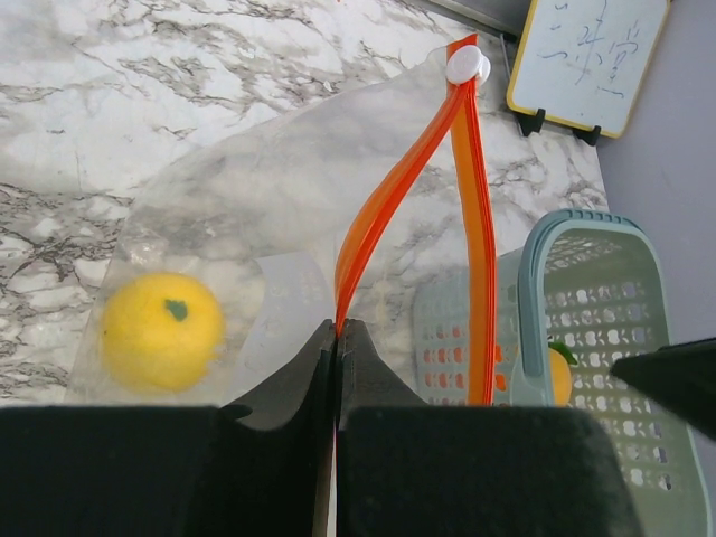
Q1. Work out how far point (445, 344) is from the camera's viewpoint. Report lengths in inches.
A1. 15.5 inches

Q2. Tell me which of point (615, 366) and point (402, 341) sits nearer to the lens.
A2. point (615, 366)

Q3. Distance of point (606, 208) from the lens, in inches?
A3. 28.1 inches

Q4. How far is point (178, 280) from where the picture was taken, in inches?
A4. 11.2 inches

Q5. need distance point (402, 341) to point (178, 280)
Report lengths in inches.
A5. 9.3 inches

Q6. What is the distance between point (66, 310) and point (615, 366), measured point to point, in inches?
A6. 14.4 inches

